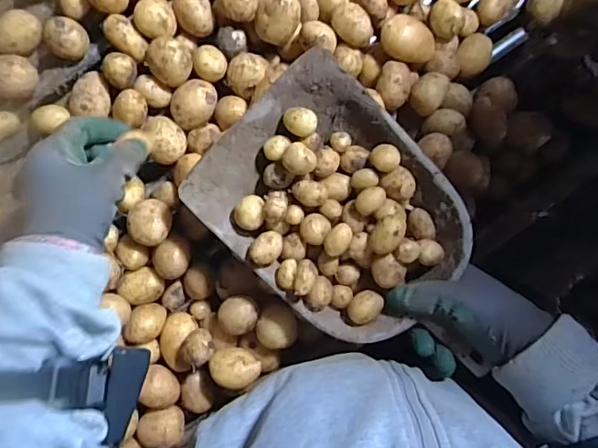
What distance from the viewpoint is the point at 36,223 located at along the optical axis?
389 mm

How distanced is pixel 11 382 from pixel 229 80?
13.38 inches

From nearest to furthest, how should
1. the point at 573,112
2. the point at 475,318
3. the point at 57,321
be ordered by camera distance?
the point at 57,321 < the point at 475,318 < the point at 573,112

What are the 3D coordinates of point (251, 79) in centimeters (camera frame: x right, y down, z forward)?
(-4.8, -14.8, 52.3)

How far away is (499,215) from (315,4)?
316 millimetres

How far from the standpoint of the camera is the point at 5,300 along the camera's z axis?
343 mm

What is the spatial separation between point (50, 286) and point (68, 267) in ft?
0.061

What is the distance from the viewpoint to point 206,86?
52.9 centimetres

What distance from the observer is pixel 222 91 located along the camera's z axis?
0.545 m

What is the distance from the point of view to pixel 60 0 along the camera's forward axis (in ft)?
1.704

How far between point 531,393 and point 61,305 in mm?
373

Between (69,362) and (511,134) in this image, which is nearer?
(69,362)

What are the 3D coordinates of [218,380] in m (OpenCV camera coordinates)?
(-0.081, 0.158, 0.516)

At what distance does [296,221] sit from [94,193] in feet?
0.572

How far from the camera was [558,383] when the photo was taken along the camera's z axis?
40.9 centimetres

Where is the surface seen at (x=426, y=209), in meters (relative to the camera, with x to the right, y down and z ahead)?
(0.123, -0.014, 0.492)

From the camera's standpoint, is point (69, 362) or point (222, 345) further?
point (222, 345)

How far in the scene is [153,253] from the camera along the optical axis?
1.766 feet

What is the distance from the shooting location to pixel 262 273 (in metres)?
0.481

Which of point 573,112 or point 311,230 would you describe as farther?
point 573,112

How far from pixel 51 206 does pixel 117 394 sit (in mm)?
153

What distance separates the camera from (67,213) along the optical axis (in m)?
0.396

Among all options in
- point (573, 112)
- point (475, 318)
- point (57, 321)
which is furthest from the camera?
point (573, 112)
